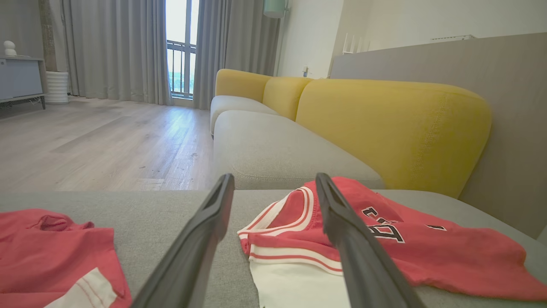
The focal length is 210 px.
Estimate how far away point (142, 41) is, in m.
2.866
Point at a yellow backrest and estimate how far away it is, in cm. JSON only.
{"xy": [411, 126], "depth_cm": 69.8}
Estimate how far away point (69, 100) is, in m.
2.506
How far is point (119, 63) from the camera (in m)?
2.873
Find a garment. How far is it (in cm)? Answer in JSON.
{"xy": [462, 260], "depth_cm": 27.3}
